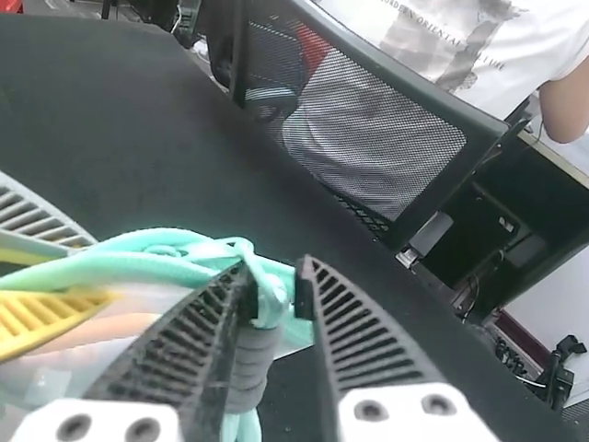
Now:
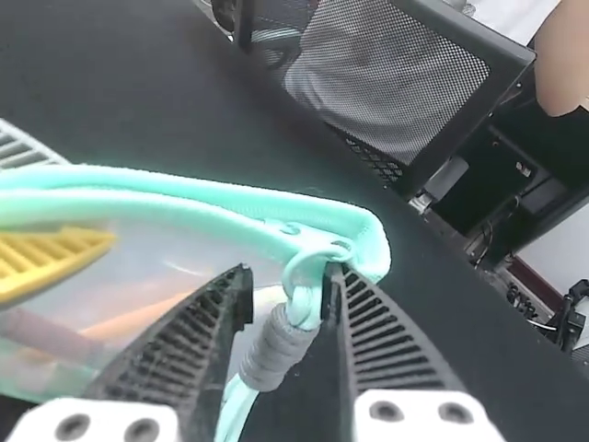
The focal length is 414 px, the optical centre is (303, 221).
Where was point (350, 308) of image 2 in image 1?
on the gripper
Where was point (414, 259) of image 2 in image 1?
[402, 313]
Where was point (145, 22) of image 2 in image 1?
[145, 77]
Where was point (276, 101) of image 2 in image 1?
[268, 155]
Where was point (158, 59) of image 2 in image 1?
[156, 112]
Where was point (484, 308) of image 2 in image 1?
[472, 366]
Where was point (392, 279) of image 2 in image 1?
hidden
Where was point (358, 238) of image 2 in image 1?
hidden
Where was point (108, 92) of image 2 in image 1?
[104, 142]
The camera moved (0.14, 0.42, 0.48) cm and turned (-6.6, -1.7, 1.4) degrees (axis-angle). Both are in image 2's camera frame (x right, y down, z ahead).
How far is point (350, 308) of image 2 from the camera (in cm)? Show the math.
Same point in image 1: it moves with the camera, so can't triangulate
Depth ≈ 11.5 cm
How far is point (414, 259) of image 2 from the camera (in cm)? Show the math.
Same point in image 1: (402, 313)
Lens distortion: small
With the camera's turn undone = (402, 313) rotated by (6.6, 1.7, -1.4) degrees = (415, 262)
Shift in y = 262 - 259 = 3 px, too small to triangulate
Depth ≈ 44.4 cm
